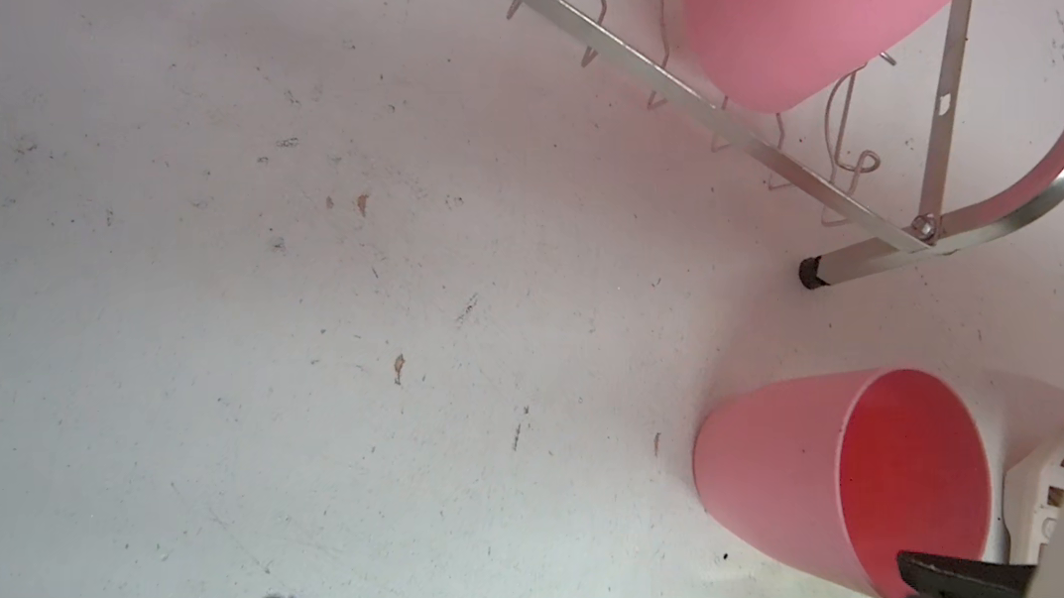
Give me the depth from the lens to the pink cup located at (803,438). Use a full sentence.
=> From the lens, the pink cup located at (803,438) is about 25 cm away.
